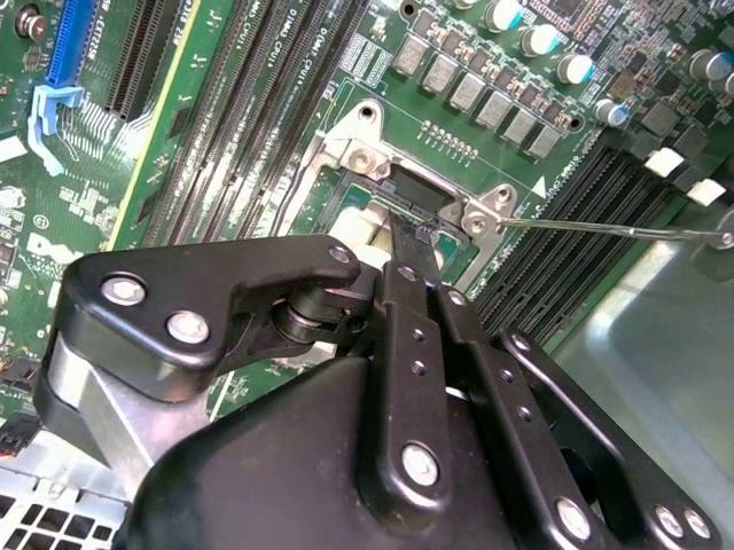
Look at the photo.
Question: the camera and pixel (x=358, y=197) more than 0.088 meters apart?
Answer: yep

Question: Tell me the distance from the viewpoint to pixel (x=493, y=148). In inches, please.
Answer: 6.0

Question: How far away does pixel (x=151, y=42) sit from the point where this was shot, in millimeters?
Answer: 125

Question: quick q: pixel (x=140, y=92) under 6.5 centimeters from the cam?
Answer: nope

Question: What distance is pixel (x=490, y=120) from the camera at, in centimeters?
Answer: 14.2

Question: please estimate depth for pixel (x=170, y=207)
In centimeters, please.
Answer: 15.3

